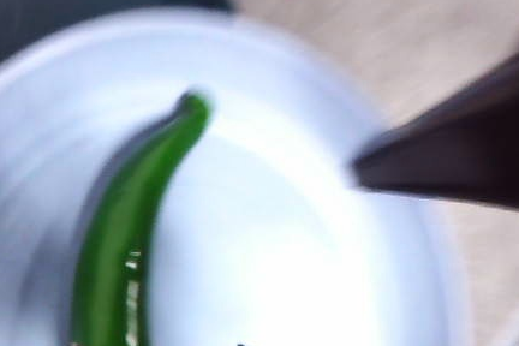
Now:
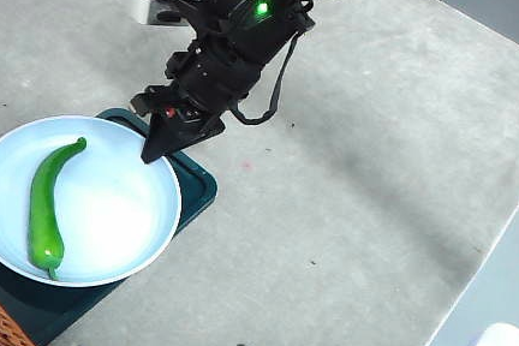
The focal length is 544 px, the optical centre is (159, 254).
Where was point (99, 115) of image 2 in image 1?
out of view
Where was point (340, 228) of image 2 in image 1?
hidden
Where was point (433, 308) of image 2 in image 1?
[513, 294]
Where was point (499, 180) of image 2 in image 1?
out of view
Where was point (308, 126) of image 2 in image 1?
out of view
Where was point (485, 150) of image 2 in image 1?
out of view
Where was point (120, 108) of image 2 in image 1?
out of view
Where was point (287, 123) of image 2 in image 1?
out of view
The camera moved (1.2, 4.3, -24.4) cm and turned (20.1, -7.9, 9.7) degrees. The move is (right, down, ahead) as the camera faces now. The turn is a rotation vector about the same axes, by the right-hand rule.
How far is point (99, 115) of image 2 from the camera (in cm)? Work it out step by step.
Same point in image 1: out of view, so can't triangulate
Depth by eye ≈ 61.6 cm
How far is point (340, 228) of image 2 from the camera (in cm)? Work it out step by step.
Same point in image 1: hidden, so can't triangulate
Depth by eye ≈ 57.2 cm
